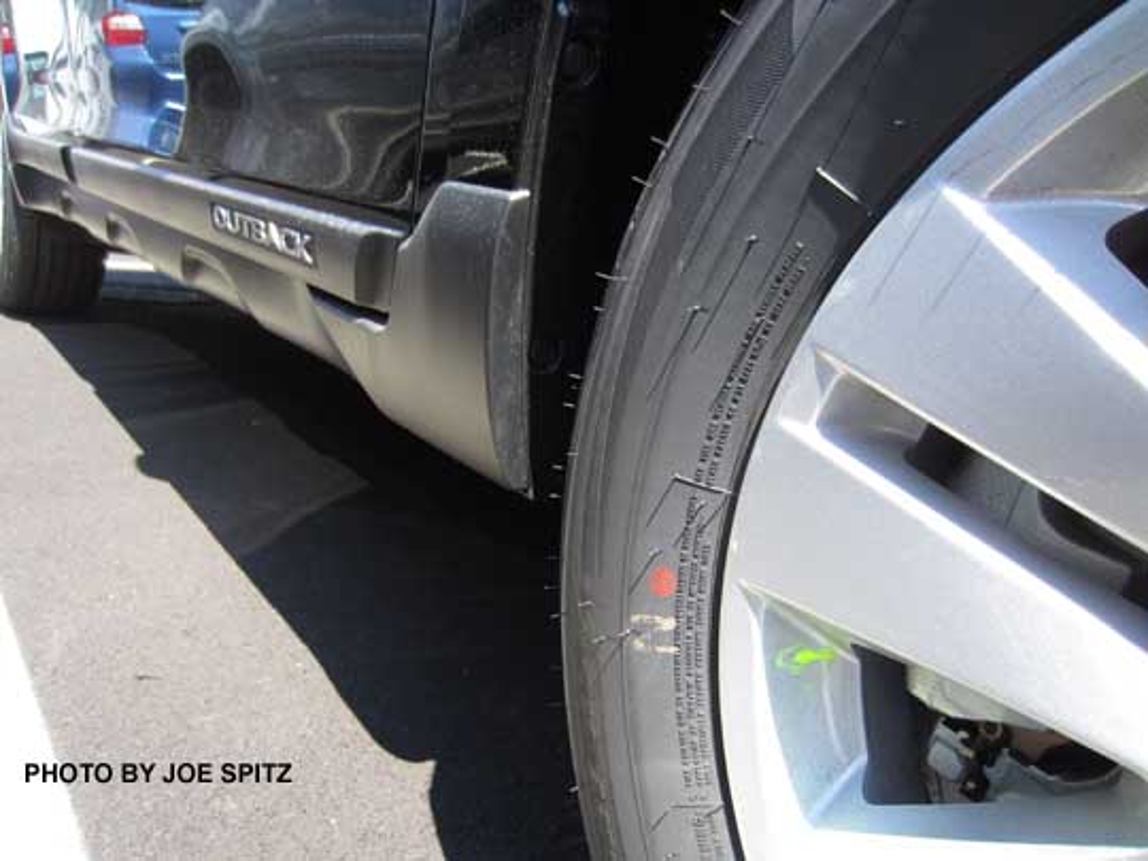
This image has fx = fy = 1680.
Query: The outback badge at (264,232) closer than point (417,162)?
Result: No.
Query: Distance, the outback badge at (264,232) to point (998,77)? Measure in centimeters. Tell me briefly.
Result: From the outback badge at (264,232) to point (998,77) it is 71.9 centimeters.
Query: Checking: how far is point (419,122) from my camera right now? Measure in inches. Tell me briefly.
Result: The depth of point (419,122) is 49.8 inches.
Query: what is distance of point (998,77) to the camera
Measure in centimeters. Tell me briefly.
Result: Point (998,77) has a depth from the camera of 96.9 centimeters.
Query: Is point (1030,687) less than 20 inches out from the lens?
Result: No.
